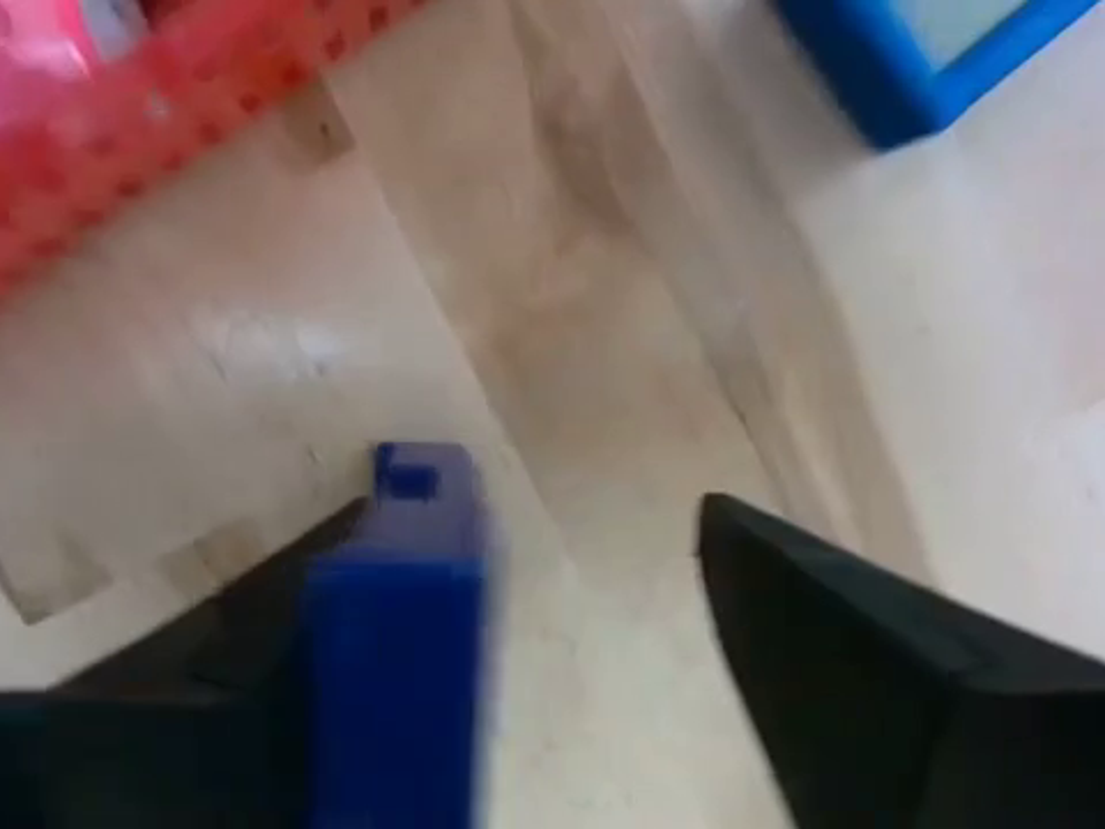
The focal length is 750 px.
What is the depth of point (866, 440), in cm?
13.0
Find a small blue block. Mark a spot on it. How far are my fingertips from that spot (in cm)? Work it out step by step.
Where the fingertips would meet: pixel (556, 535), depth ≈ 10.9 cm
Small blue block: pixel (408, 609), depth ≈ 6.3 cm
Forward = object depth - fingertip depth = 6.3 - 10.9 = -4.6 cm
Right of the fingertips ≈ -1.7 cm
Down from the fingertips ≈ -0.2 cm
Total distance = sqrt(forward^2 + right^2 + down^2) = sqrt((-4.6)^2 + (-1.7)^2 + (-0.2)^2) = 4.9 cm
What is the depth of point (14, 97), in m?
0.088
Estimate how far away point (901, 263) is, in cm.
12.6
